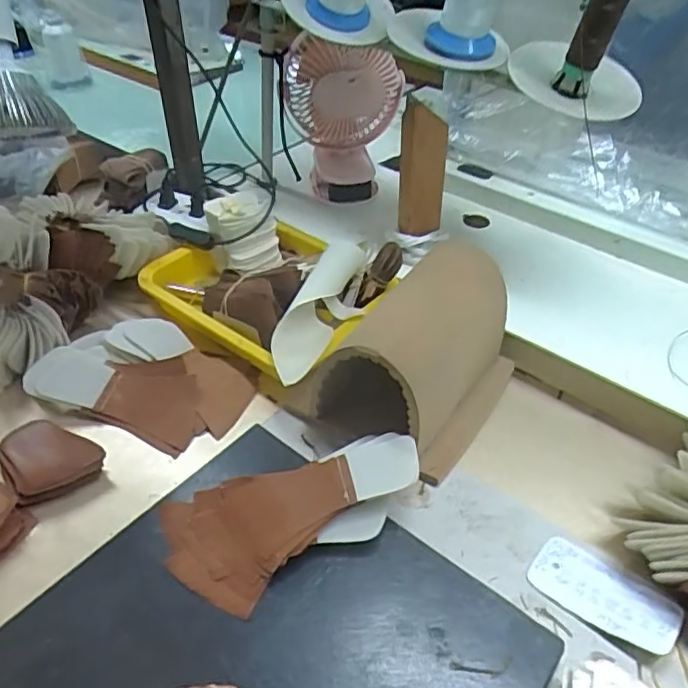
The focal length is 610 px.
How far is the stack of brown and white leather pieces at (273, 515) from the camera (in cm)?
45.8
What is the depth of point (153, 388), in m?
0.576
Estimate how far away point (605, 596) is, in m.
0.455
